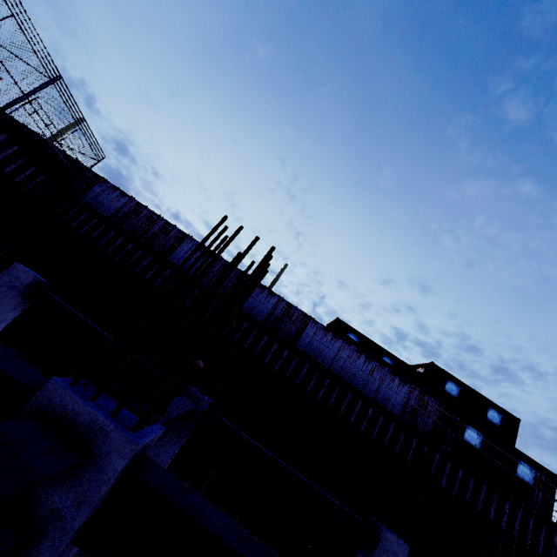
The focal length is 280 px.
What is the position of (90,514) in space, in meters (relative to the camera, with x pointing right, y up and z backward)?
(-0.95, -1.20, -1.41)

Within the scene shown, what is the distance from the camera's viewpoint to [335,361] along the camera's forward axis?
13945 millimetres

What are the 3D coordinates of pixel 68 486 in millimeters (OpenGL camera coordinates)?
(-1030, -1022, -1365)

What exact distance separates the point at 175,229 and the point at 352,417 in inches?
495

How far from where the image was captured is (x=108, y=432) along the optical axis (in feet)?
4.82

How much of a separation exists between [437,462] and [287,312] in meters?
8.60

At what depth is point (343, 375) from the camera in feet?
45.2

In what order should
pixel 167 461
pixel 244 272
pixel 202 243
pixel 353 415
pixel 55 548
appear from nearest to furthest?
pixel 55 548 → pixel 202 243 → pixel 244 272 → pixel 167 461 → pixel 353 415

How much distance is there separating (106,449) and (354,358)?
1395 centimetres

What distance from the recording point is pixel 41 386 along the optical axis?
173 cm

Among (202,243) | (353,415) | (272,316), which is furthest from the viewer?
(272,316)

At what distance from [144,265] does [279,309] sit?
6697 millimetres

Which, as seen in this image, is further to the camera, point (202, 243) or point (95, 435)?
point (202, 243)

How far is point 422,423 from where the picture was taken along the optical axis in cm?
1350

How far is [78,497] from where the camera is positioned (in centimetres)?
136

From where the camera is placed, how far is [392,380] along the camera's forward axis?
552 inches

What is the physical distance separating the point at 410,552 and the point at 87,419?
13.1 metres

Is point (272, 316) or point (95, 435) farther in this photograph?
point (272, 316)

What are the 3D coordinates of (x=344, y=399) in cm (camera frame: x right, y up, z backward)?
(260, -480, -1101)

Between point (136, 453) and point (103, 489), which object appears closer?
point (103, 489)

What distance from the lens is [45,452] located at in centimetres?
118

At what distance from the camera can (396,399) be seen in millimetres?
13727

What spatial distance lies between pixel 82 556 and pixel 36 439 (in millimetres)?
6043
